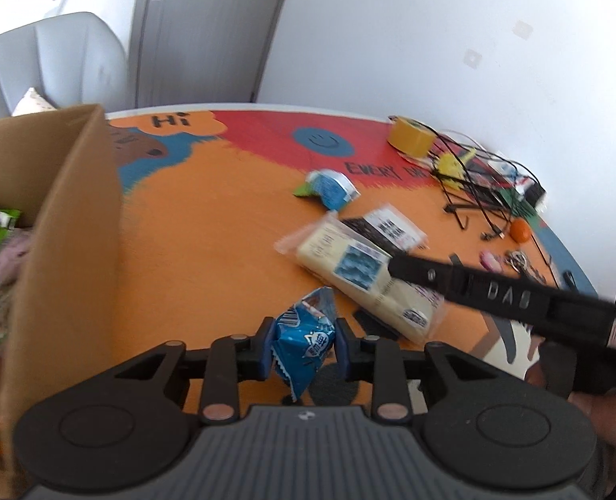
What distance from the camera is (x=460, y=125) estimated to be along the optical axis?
0.771 m

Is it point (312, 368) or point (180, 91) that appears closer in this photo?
point (312, 368)

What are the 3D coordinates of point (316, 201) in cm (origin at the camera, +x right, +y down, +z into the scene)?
(0.9, -5.1, 31.0)

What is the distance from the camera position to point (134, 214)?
0.738ft

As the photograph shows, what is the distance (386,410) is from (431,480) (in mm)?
23

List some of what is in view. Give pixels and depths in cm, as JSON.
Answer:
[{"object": "small blue snack packet", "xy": [306, 341], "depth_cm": 12.7}, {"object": "small orange ball", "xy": [520, 230], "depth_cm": 40.5}, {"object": "orange table", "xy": [210, 247], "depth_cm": 22.6}, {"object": "cardboard box", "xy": [82, 227], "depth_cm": 10.9}]

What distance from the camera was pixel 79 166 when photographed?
10.3cm

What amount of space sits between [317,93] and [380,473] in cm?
152.2

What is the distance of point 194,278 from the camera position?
203mm

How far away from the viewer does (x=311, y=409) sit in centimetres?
6.0

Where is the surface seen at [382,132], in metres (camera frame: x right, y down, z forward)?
(0.149, -0.235, 0.549)

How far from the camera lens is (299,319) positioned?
0.138 metres

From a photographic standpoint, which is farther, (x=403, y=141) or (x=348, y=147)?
(x=403, y=141)

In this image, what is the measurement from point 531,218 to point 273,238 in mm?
634

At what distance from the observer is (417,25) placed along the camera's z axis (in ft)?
2.537

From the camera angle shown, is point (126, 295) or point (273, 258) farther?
point (273, 258)

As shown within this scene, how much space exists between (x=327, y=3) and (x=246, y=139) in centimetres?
132.1

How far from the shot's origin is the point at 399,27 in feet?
2.749
